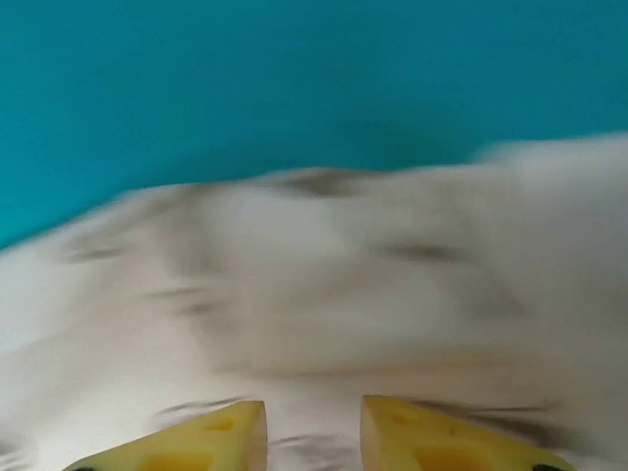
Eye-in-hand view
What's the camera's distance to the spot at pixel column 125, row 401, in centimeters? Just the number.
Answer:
12.2
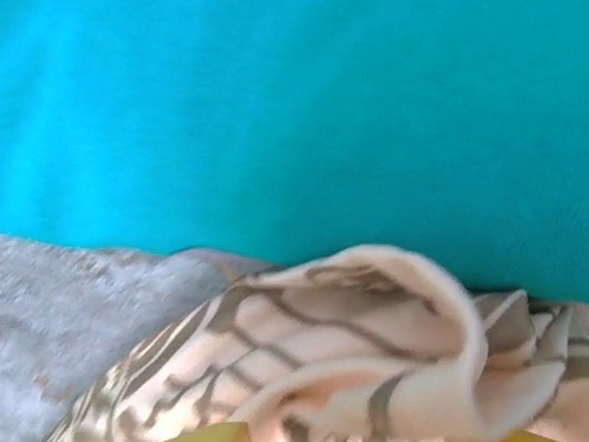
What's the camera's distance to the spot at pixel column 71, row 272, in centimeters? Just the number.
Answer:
15.5
